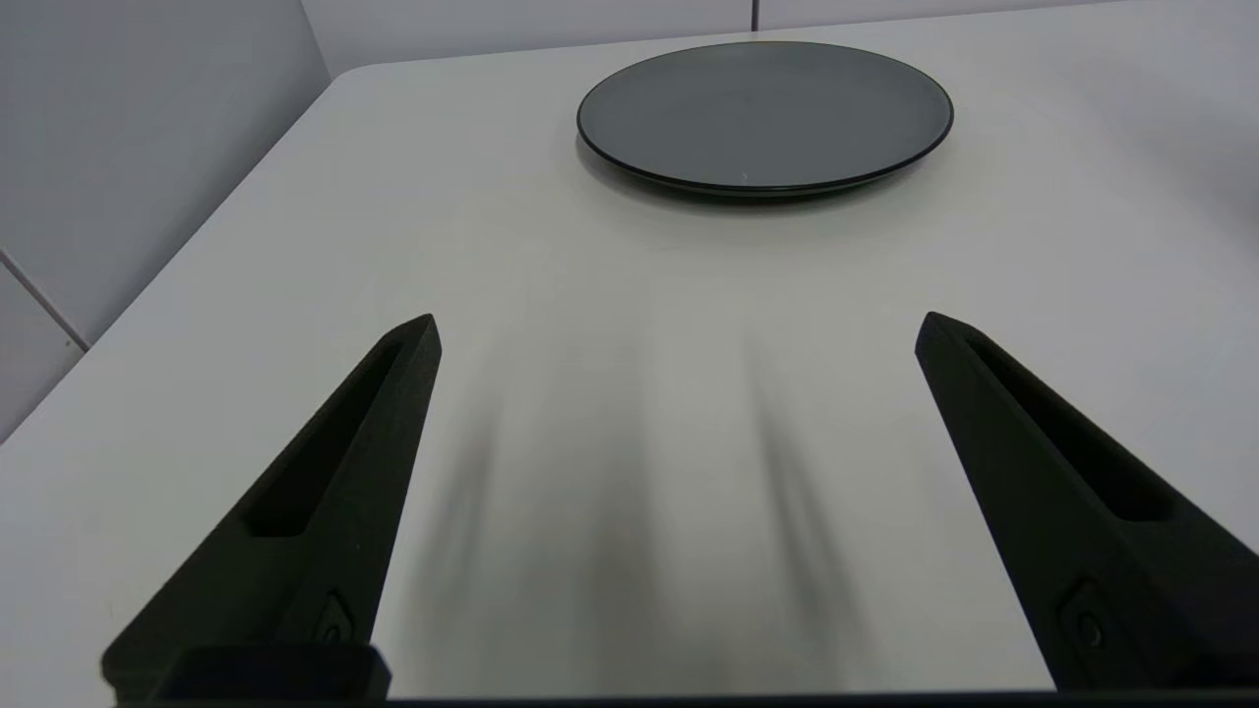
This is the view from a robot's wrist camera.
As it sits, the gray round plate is 2.1 centimeters tall.
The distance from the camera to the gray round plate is 41.1 centimeters.
